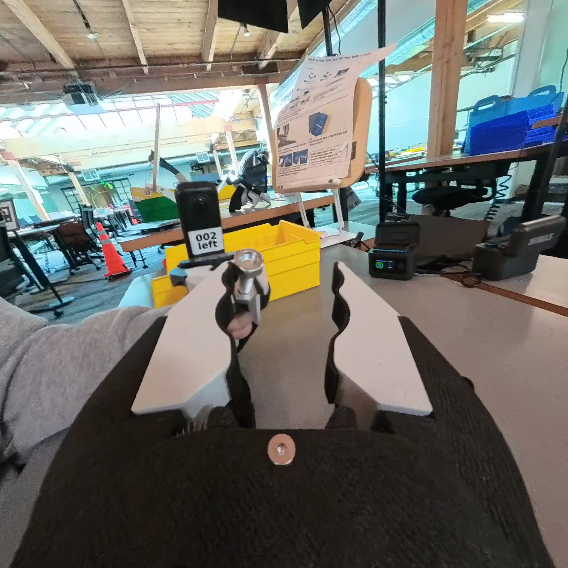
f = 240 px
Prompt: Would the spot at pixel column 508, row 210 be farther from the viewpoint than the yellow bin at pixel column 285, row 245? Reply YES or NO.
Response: YES.

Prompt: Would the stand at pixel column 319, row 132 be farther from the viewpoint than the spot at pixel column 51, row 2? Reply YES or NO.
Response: NO.

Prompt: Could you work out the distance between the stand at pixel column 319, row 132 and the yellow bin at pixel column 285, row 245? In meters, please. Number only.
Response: 0.428

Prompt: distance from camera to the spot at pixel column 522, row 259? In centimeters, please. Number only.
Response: 35.3

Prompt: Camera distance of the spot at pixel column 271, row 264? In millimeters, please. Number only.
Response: 404

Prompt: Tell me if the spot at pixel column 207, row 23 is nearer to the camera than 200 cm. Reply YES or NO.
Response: NO.

